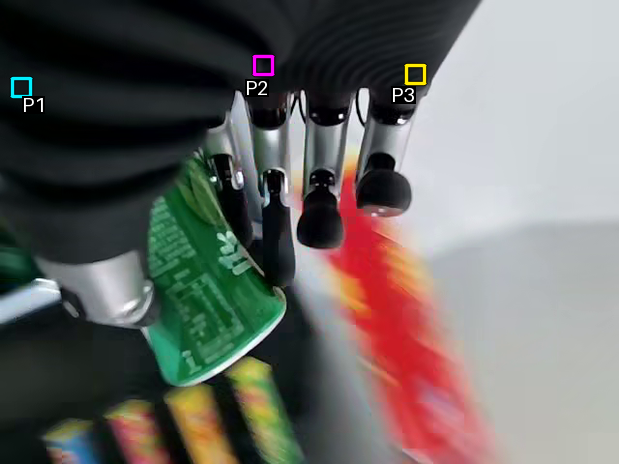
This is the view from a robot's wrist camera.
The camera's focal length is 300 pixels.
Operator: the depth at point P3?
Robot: About 8.3cm
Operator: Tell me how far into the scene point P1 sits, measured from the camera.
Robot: About 4.4cm
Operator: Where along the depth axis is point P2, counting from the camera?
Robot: About 6.2cm
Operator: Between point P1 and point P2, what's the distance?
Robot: About 4.0cm
